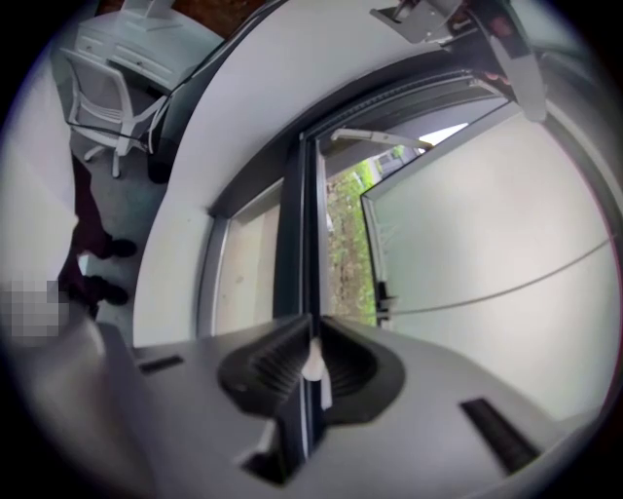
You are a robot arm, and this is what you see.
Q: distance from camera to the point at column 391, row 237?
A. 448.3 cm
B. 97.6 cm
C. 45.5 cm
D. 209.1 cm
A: C
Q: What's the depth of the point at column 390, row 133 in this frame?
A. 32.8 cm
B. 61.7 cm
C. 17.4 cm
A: A
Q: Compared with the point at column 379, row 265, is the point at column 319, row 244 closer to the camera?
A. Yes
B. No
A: A
